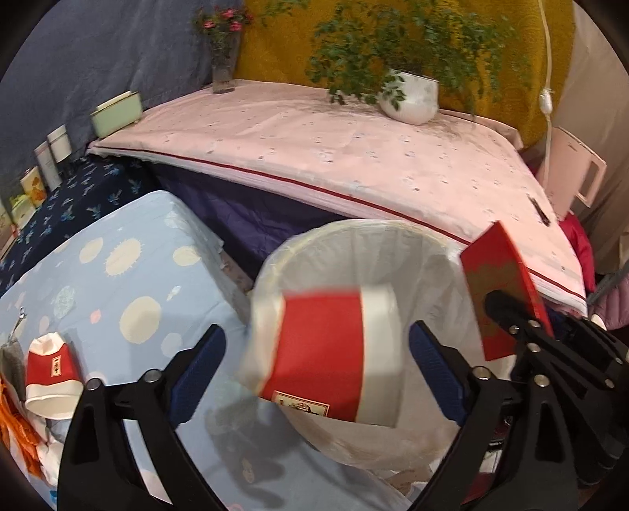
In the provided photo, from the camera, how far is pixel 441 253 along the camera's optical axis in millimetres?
248

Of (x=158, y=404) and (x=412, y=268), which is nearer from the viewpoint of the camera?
(x=158, y=404)

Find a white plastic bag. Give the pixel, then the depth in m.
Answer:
(429,252), 0.265 m

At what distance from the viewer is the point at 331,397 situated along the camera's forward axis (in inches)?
4.02

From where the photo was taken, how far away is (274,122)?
45.2 cm

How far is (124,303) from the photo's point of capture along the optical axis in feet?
0.644

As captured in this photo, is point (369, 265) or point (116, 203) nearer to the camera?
point (369, 265)

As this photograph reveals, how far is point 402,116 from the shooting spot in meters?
0.509

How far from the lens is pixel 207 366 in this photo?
7.9 centimetres

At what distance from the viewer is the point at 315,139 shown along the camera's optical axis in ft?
1.278

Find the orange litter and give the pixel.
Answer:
(16, 425)

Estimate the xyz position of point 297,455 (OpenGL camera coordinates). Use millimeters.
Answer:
(-13, -142, -127)

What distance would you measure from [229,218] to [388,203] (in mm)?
513

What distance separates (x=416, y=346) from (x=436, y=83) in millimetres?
631

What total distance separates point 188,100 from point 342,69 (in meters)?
0.667

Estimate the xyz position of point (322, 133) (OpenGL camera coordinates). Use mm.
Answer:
(13, 227, -413)

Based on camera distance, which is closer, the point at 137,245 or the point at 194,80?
the point at 137,245

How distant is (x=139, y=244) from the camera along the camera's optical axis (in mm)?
253

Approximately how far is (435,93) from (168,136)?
2.087 ft

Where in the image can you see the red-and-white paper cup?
(322,354)
